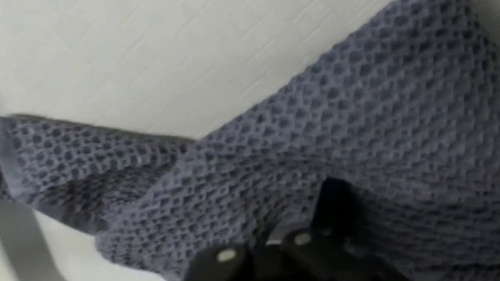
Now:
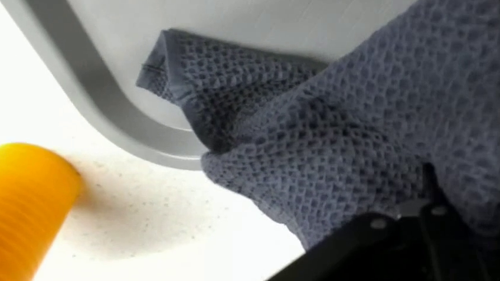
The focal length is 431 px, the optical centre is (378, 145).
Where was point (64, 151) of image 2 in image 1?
out of view
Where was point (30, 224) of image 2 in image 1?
out of view
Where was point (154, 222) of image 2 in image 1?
out of view
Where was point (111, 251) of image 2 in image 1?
out of view
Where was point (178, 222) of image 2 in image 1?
out of view
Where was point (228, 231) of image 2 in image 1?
out of view
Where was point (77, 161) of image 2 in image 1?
out of view
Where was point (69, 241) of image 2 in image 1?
out of view
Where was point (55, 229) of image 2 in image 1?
out of view
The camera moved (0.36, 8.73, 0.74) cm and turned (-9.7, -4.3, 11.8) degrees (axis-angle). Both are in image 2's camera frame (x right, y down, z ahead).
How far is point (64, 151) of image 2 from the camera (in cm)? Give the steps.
Same point in image 1: out of view, so can't triangulate
Estimated depth ~ 28.1 cm
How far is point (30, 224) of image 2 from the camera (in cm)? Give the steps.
Same point in image 1: out of view, so can't triangulate
Estimated depth ~ 25.1 cm
